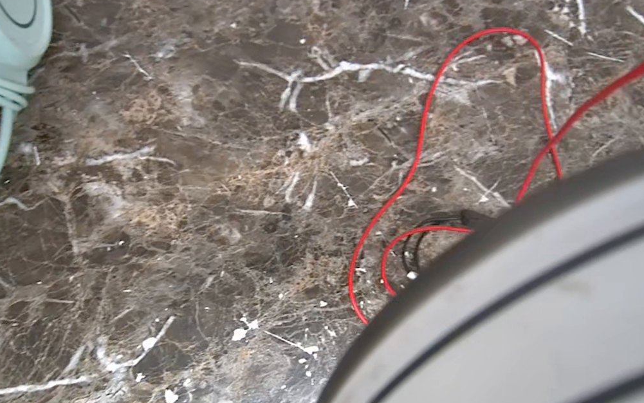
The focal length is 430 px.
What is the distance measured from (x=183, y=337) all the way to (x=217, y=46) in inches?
8.20

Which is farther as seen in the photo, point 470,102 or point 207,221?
point 470,102

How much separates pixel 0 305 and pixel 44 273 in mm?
33

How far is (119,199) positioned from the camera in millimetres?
311

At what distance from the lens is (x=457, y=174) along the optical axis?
1.231ft

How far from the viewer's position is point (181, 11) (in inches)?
13.62

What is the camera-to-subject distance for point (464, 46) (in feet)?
1.306

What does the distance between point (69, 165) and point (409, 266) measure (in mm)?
265

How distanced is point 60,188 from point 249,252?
0.139 meters

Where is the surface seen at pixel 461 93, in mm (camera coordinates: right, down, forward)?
(119, -84, 389)

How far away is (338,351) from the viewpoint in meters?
0.325

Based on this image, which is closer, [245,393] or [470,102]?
[245,393]

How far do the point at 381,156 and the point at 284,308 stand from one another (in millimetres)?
140

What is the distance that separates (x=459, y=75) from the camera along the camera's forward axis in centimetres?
39.2

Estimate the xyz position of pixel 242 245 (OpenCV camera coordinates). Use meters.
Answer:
(-0.060, 0.032, 0.324)

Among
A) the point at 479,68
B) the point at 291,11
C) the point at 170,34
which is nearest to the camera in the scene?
the point at 170,34

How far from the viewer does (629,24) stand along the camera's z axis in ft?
1.459

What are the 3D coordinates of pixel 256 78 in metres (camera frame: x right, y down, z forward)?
(-0.052, -0.087, 0.350)

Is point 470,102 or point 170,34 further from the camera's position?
point 470,102

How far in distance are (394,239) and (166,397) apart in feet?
0.677

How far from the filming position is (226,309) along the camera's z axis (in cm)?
31.3

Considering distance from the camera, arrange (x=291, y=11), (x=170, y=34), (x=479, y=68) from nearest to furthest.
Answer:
(x=170, y=34) → (x=291, y=11) → (x=479, y=68)

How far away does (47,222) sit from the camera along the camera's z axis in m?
0.297
